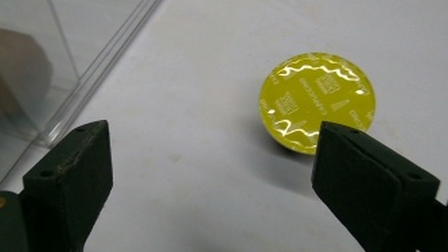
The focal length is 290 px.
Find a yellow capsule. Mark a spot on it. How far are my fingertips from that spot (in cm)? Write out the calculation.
Where the fingertips would meet: at (211, 146), depth: about 11.2 cm
Yellow capsule: at (318, 101), depth: about 14.7 cm
Forward = object depth - fingertip depth = 14.7 - 11.2 = 3.5 cm
Right of the fingertips: about 5.7 cm
Down from the fingertips: about -2.0 cm
Straight-line distance = sqrt(forward^2 + right^2 + down^2) = sqrt(3.5^2 + 5.7^2 + (-2.0)^2) = 7.0 cm
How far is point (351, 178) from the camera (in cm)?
7.6
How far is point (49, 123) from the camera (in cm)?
16.2
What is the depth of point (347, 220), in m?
0.078
